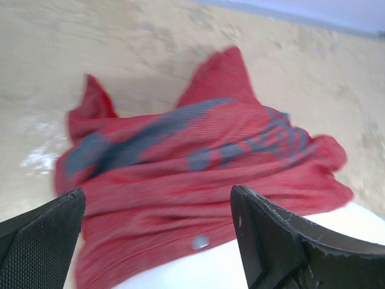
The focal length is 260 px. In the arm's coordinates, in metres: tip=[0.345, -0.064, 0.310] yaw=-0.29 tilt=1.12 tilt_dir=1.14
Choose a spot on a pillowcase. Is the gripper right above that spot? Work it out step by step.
Pillowcase: pixel (187, 163)
Where the gripper would land: (131, 199)
Error right in the picture ≈ 0.054 m
Error up in the picture ≈ 0.037 m
Picture right, in the arm's axes = (cos(yaw), sin(yaw)) = (cos(-0.29), sin(-0.29)) = (0.958, -0.286)
Picture up, in the arm's axes = (-sin(yaw), cos(yaw)) = (0.286, 0.958)
Move = error right × picture right + error up × picture up = 0.054 × (0.958, -0.286) + 0.037 × (0.286, 0.958) = (0.062, 0.020) m
Target = tip + move = (0.345, -0.064) + (0.062, 0.020) = (0.407, -0.044) m
Length of the move = √(0.062² + 0.020²) = 0.065 m
Lined up (within 0.02 m)? 0.065 ≥ 0.02, so no
